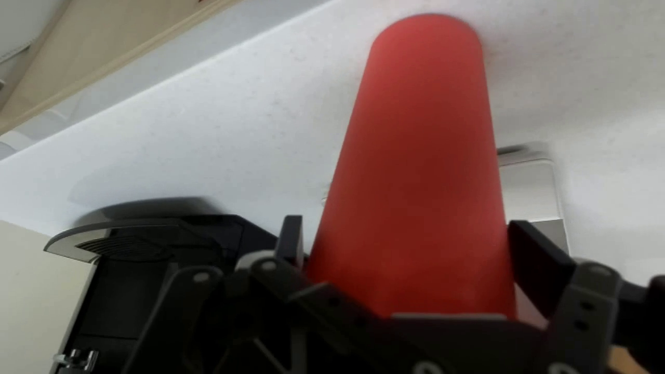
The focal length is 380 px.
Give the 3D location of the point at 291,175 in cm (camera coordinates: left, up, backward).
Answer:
(3.9, 1.2, -33.9)

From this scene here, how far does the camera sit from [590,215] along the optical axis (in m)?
0.351

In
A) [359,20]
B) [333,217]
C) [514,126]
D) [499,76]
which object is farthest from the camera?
[514,126]

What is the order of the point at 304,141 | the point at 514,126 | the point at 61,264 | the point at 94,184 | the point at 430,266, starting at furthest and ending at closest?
the point at 61,264, the point at 94,184, the point at 304,141, the point at 514,126, the point at 430,266

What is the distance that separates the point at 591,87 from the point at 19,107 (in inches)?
24.02

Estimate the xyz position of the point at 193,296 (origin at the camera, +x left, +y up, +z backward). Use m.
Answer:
(0.037, -0.028, -0.099)

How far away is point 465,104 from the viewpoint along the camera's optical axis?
154 millimetres

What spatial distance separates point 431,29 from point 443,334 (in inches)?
5.55

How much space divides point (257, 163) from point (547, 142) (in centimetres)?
22.2

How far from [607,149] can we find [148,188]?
1.324 ft

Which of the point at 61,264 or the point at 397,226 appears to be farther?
the point at 61,264

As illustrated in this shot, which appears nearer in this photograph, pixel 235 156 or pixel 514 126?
pixel 514 126

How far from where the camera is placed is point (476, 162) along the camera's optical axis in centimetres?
14.1

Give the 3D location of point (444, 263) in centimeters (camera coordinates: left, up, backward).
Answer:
(-3.4, -2.3, -11.8)

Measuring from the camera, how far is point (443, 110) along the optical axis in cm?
14.9

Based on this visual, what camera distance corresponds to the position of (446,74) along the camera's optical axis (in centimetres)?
16.1

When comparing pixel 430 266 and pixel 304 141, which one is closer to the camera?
pixel 430 266

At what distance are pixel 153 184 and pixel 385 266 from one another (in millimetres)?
333

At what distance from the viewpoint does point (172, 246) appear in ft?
1.401

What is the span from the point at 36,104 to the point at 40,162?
119 mm

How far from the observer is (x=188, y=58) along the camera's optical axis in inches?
9.56

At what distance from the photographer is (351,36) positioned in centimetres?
20.1

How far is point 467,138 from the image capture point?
145 mm
